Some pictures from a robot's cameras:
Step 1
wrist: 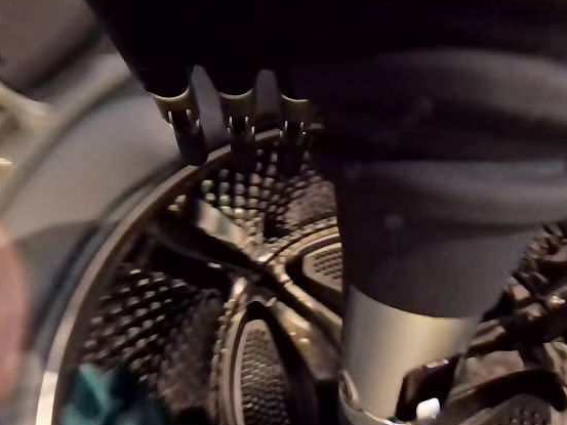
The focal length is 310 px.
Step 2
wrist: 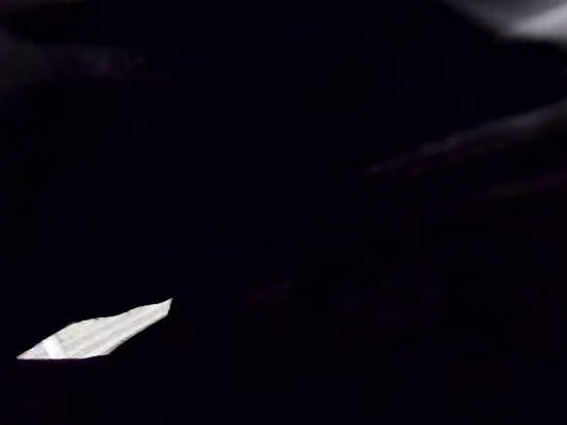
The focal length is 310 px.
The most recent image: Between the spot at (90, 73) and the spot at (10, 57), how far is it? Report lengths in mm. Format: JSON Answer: {"answer_mm": 21}
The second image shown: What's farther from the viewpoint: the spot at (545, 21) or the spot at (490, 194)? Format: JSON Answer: {"answer": "spot at (490, 194)"}
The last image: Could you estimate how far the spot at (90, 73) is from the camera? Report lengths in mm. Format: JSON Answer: {"answer_mm": 97}
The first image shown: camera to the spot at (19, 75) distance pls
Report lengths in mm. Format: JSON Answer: {"answer_mm": 146}
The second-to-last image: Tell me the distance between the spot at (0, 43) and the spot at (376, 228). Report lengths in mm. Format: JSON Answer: {"answer_mm": 180}
